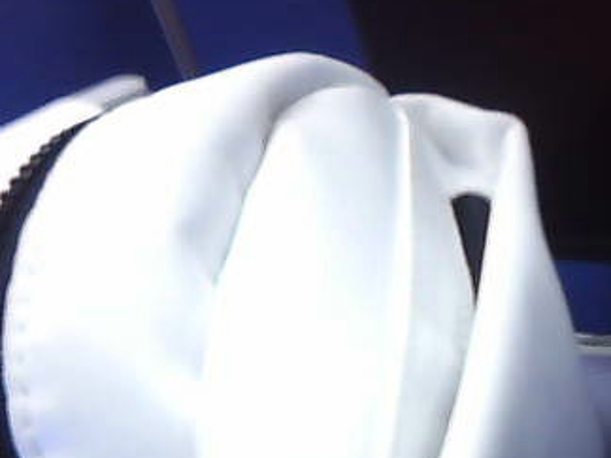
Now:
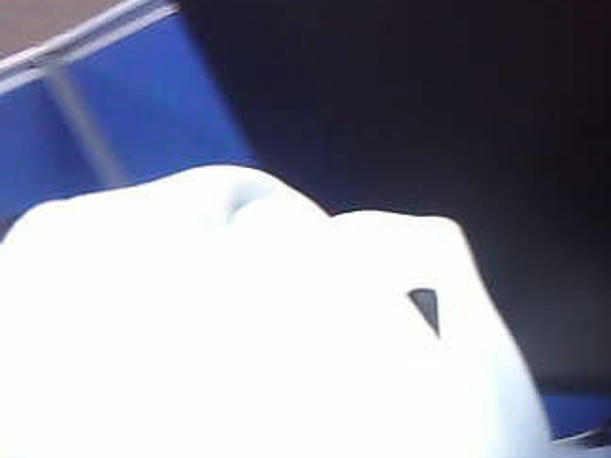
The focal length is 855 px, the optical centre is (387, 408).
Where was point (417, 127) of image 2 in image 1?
out of view
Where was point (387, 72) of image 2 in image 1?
out of view
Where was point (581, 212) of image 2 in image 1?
out of view
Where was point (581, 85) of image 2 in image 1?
out of view
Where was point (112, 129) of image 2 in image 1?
out of view
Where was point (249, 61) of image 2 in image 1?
out of view
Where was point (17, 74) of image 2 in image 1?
out of view
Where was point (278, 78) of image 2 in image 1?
out of view
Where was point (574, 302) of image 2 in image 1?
out of view
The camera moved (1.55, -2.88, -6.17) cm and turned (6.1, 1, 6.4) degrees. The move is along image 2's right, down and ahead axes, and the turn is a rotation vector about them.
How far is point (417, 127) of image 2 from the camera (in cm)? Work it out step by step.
Match in image 1: out of view, so can't triangulate
Estimated depth ≈ 38.9 cm
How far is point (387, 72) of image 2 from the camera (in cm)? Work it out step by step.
Match in image 1: out of view, so can't triangulate
Estimated depth ≈ 37.9 cm
